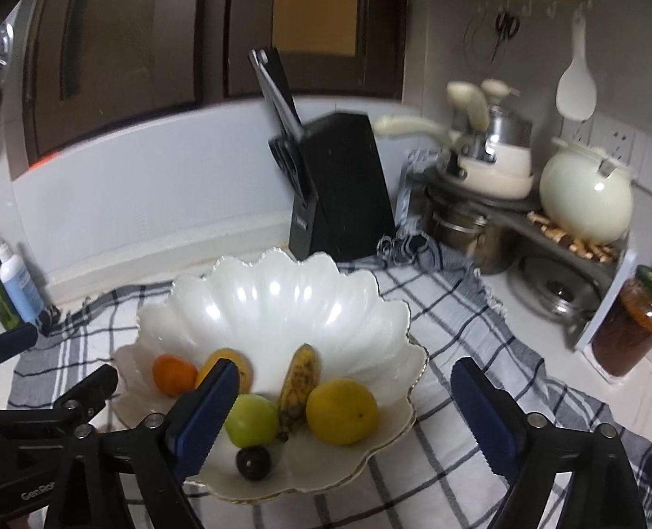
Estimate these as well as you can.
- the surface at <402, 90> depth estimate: 52.4 cm
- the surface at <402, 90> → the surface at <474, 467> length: 65.6 cm
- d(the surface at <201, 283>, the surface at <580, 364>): 51.5 cm
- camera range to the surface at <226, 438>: 21.0 cm
